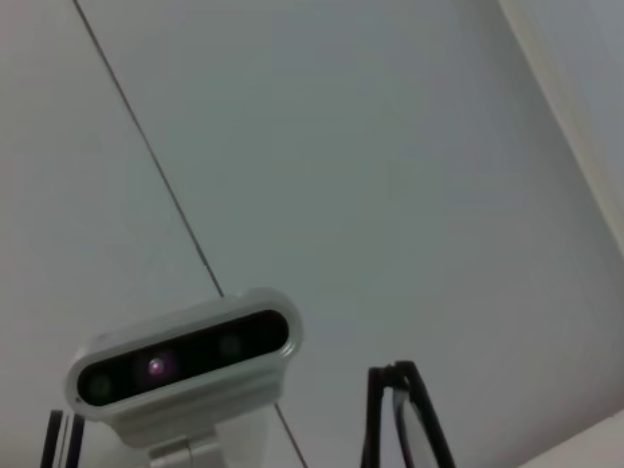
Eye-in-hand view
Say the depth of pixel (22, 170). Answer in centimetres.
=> 72.3cm.
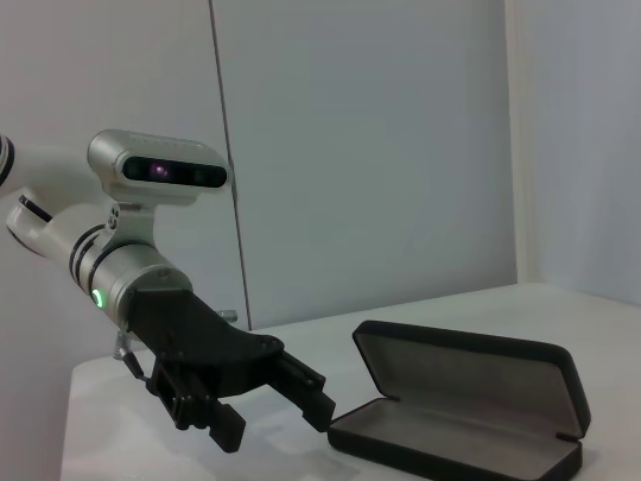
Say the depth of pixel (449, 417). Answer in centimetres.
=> 55.6cm.
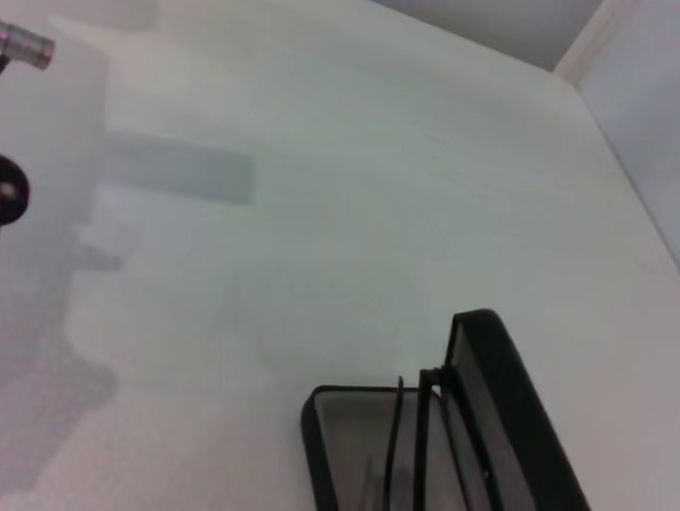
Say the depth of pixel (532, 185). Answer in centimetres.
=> 55.8cm.
